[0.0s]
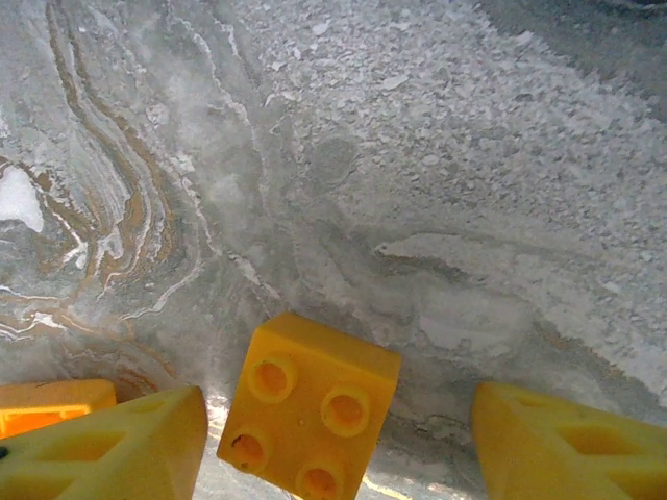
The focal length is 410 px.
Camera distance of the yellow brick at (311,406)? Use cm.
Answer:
8.2 cm
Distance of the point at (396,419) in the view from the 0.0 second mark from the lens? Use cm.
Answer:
9.9 cm
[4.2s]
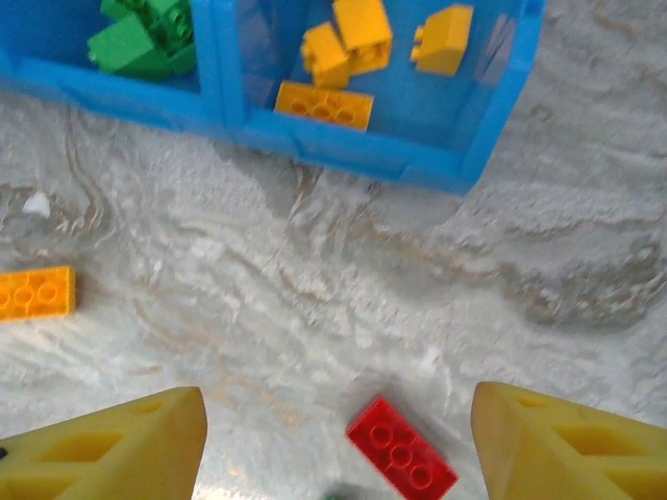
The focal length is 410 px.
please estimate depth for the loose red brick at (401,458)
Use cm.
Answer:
24.2 cm
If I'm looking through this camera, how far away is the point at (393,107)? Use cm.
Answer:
29.5 cm
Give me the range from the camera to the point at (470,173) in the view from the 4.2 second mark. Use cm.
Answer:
22.6 cm
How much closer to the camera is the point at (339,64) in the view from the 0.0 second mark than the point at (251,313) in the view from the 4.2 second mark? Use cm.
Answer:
18.0 cm
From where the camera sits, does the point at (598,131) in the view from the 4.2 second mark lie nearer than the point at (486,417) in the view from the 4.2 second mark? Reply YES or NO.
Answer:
NO
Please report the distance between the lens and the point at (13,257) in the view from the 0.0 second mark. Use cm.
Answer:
12.1 cm
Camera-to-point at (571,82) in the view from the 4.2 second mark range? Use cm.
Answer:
29.7 cm
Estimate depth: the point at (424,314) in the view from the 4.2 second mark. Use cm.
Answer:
27.4 cm
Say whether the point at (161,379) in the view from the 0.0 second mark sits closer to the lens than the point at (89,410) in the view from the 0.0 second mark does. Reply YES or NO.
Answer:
NO
